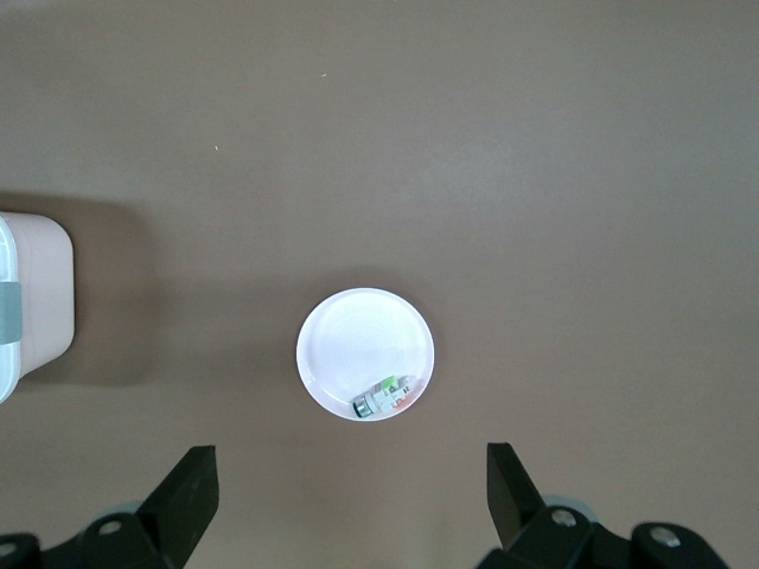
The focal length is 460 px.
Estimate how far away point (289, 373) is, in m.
0.64
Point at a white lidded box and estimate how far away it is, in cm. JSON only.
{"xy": [31, 302], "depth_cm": 51.1}
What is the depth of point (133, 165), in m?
0.60
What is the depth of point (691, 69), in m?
0.57
